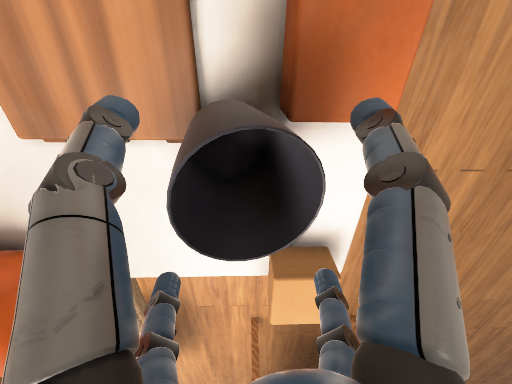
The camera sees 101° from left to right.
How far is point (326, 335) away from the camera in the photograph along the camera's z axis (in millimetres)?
118

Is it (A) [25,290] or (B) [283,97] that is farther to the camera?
(B) [283,97]

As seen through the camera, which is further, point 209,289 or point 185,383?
point 185,383

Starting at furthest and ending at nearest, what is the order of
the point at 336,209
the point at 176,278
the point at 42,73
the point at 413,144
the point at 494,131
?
the point at 494,131 > the point at 336,209 > the point at 42,73 > the point at 176,278 > the point at 413,144

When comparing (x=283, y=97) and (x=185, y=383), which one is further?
(x=185, y=383)

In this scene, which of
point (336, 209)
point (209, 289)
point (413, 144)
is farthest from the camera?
point (209, 289)

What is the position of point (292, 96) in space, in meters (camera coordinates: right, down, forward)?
(0.028, -0.074, 0.165)

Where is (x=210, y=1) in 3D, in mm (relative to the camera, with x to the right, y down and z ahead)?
(-38, -160, 180)

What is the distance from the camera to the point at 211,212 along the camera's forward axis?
191 millimetres

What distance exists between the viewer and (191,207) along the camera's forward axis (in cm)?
17.1

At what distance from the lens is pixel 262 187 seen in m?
0.223

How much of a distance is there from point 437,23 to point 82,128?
3.742 ft

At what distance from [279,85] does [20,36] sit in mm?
222

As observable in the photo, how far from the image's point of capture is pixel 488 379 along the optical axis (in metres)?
2.469

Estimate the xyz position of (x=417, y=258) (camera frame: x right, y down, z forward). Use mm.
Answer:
(34, 14, 45)

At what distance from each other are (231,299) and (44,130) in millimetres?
1570

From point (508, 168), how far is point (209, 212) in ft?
5.170

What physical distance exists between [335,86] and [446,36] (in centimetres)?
101.2

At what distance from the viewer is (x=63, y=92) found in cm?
19.8

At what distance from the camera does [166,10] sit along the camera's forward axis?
171mm

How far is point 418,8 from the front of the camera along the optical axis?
13.9 centimetres

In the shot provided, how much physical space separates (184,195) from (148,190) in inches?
5.09

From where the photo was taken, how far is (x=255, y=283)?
1458mm
